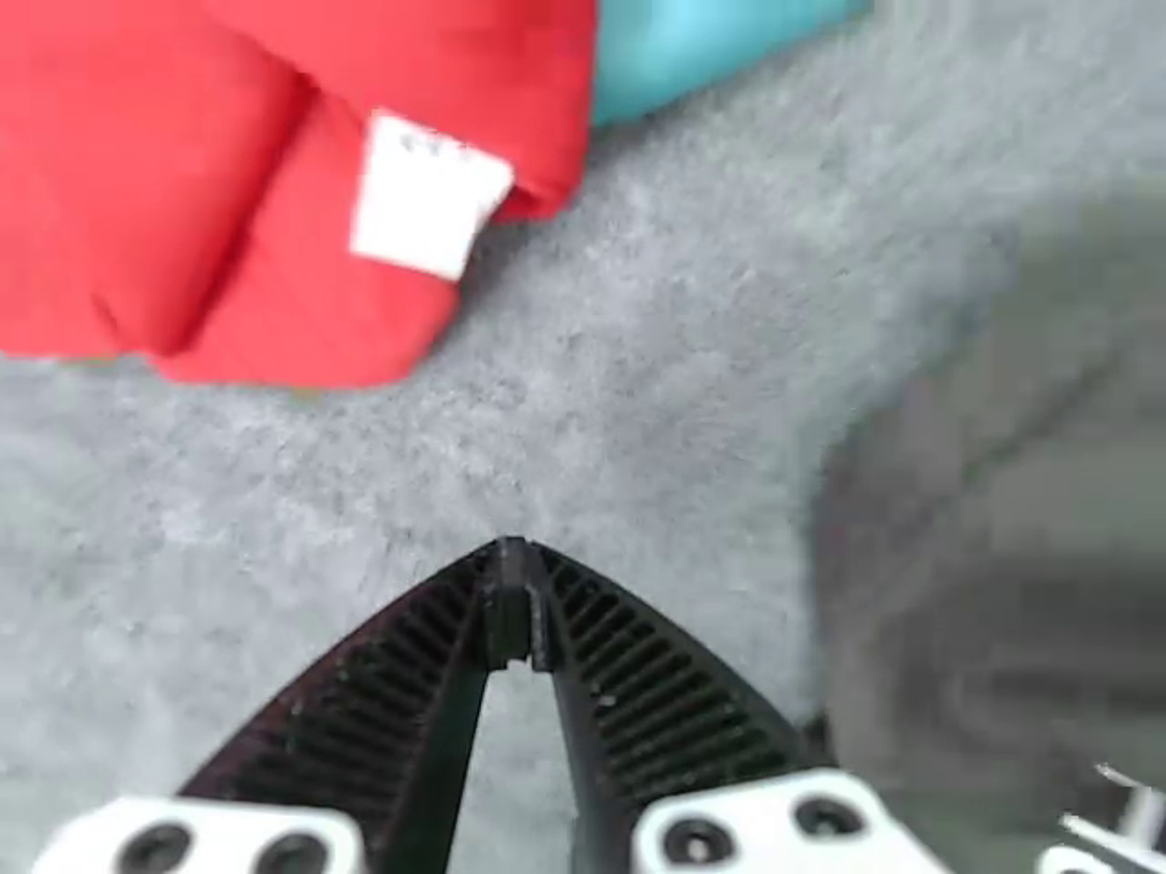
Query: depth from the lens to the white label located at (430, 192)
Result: Somewhere near 9.9 cm.
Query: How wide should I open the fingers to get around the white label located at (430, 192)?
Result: About 1.6 cm, judging by the image.
